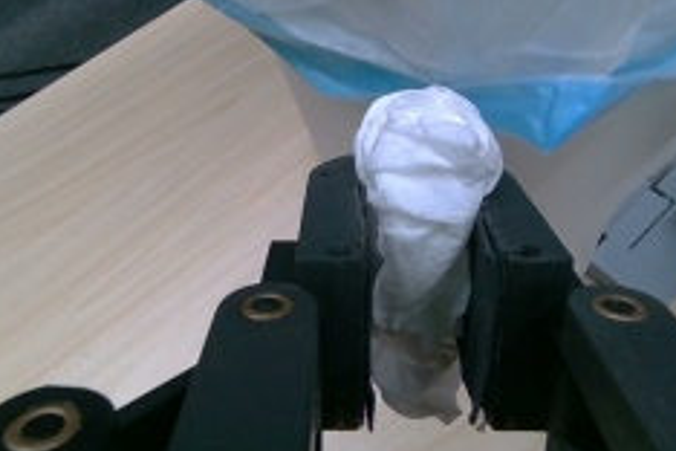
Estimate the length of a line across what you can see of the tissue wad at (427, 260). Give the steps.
Real span: about 5.5 cm
Edges: (427, 88), (427, 417)
Apparent span = 417 - 88 = 329 px
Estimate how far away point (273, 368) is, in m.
0.062
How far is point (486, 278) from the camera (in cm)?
8.5
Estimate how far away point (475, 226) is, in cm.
9.2
